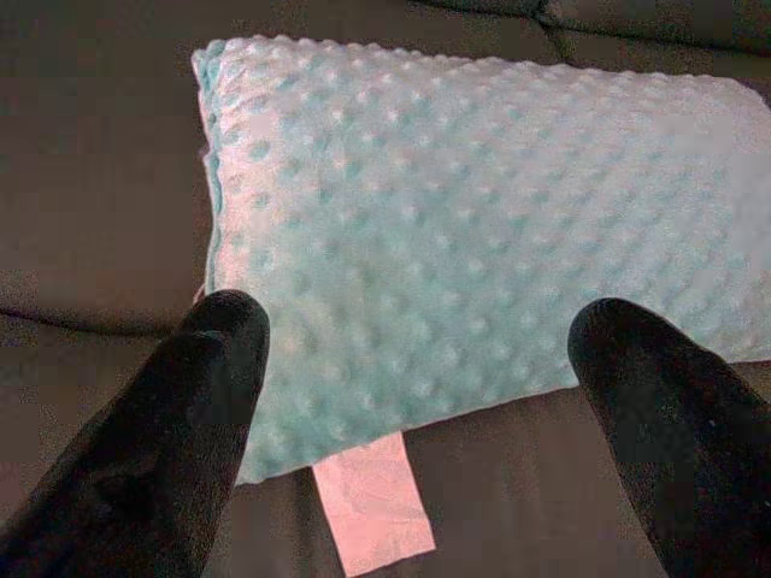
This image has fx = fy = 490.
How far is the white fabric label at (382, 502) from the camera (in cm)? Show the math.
Real span ≈ 4.6 cm
Opposite edges: (328, 520), (417, 491)
Apparent span = √((417 − 328)² + (520 − 491)²) = 94 px
Distance from the camera = focal length × real span / apparent span = 490 × 4.6 / 94 = 24.0 cm
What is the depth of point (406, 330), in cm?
21.5
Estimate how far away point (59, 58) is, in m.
0.317
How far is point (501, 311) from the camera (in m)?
0.230
